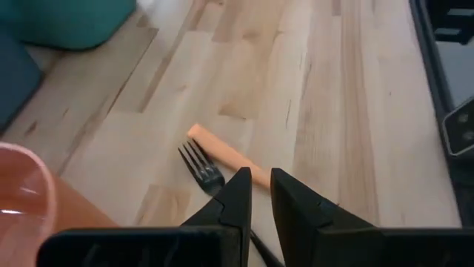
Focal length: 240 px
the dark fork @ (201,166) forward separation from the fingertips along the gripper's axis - 11.8 centimeters.
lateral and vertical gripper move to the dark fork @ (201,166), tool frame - 4.8 centimeters left and 5.5 centimeters down.
